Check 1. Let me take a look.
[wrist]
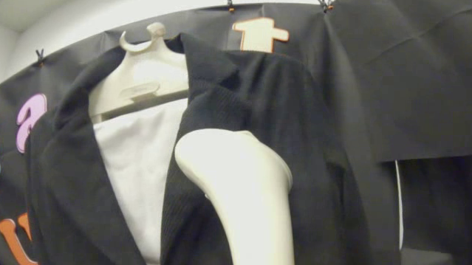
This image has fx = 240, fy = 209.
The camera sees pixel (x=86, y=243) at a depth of 16.7 centimetres.
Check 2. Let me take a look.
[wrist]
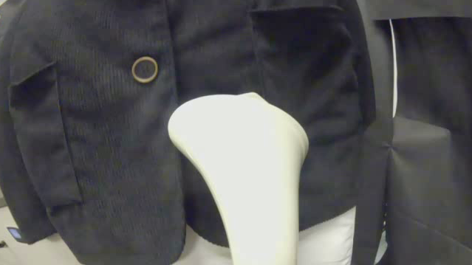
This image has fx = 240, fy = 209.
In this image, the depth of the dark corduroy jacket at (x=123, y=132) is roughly 17.9 centimetres.
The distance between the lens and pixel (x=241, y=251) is 10.9 centimetres.
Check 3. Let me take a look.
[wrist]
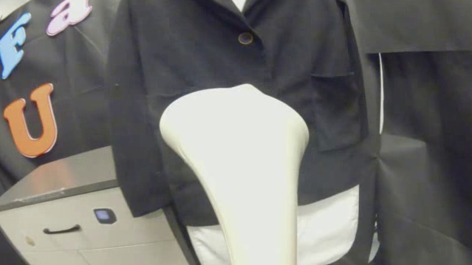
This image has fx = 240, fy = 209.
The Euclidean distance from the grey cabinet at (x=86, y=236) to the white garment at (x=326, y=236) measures 49.6 centimetres.
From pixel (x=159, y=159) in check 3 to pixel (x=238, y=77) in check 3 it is 18.6 centimetres.
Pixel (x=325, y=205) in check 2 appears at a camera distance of 21.0 centimetres.
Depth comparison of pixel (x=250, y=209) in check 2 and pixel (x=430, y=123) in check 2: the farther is pixel (x=430, y=123) in check 2.
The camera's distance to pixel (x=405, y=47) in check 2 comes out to 58.4 centimetres.
